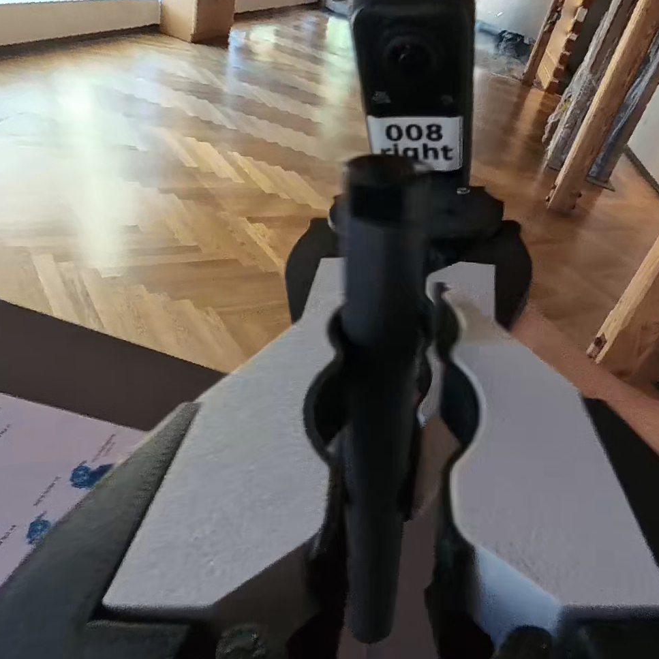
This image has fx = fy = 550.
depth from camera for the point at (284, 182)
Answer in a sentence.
The range from the camera to the point at (284, 182) is 3.51 meters.

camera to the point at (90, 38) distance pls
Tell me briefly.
The point at (90, 38) sits 5.05 meters from the camera.

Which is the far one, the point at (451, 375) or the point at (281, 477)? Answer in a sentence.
As for the point at (451, 375) and the point at (281, 477), the farther away is the point at (451, 375).

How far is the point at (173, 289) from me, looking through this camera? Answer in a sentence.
From the viewpoint of this photo, the point at (173, 289) is 2.36 meters away.

